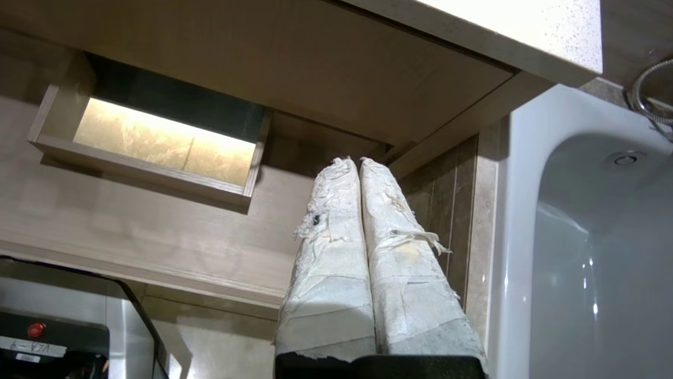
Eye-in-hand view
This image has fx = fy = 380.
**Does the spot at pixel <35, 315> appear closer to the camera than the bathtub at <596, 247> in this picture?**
Yes

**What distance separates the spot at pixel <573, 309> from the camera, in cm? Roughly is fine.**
Around 76 centimeters

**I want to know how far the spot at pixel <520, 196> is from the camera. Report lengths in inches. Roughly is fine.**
Around 20 inches

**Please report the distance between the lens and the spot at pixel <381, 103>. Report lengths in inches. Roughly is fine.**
Around 20 inches

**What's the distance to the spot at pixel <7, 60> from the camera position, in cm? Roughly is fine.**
Around 75 centimeters

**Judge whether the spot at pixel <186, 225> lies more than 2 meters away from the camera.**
No

